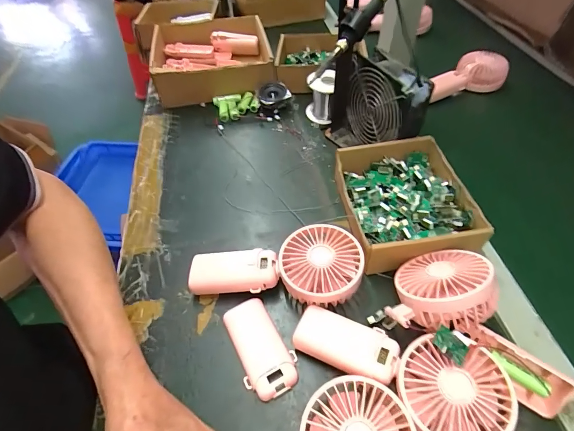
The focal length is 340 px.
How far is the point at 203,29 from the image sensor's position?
0.675 m

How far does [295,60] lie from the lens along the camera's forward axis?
66.6 cm

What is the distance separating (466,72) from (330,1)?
1.365 feet

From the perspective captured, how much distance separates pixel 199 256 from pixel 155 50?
0.547m

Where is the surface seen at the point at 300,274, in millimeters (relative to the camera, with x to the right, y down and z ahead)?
(14, 61, 349)

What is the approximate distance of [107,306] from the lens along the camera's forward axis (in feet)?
0.927

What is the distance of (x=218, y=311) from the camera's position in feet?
1.218

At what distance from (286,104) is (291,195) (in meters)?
0.206

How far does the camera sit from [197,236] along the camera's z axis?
430 millimetres

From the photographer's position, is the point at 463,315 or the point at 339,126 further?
the point at 339,126

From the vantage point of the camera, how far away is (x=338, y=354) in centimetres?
30.5

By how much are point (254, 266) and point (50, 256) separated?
181mm

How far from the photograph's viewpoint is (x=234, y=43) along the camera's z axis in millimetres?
702

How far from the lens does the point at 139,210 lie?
1.509 feet

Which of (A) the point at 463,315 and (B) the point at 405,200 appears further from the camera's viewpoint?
(B) the point at 405,200

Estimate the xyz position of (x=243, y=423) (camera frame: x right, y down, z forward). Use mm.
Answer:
(-39, 189, 308)

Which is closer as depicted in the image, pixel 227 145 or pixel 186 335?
pixel 186 335

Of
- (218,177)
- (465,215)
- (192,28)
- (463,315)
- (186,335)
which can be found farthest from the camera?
(192,28)

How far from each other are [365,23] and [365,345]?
1.164ft

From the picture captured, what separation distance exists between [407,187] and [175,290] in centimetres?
30.5

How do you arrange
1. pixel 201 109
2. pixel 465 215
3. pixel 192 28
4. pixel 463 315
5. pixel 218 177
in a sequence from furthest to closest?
pixel 192 28
pixel 201 109
pixel 218 177
pixel 465 215
pixel 463 315

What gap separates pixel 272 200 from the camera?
467mm

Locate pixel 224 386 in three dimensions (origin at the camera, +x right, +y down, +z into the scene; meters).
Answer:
(-0.059, 0.163, 0.324)
